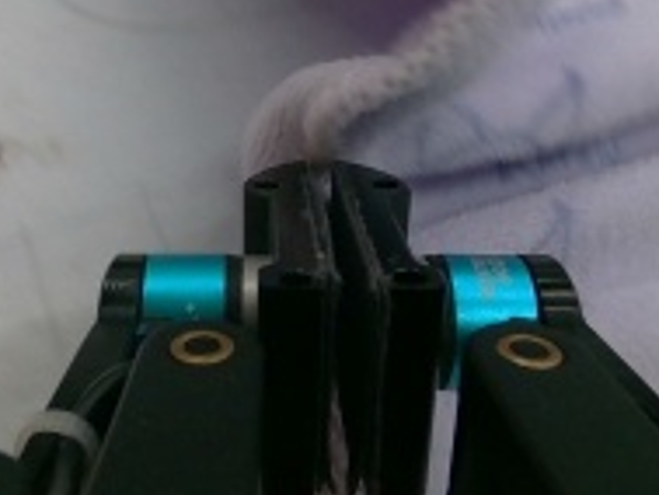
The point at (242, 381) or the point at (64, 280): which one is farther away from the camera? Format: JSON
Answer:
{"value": "point at (64, 280)"}
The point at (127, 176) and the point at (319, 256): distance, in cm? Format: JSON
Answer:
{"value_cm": 5.1}
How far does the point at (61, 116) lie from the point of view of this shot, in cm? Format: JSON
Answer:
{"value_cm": 12.5}
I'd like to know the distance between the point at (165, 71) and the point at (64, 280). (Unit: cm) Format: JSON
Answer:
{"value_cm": 4.5}
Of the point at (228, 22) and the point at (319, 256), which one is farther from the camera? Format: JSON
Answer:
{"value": "point at (228, 22)"}
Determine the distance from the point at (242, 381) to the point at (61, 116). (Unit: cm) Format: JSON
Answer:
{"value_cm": 7.7}
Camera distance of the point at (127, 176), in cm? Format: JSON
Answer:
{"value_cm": 12.2}
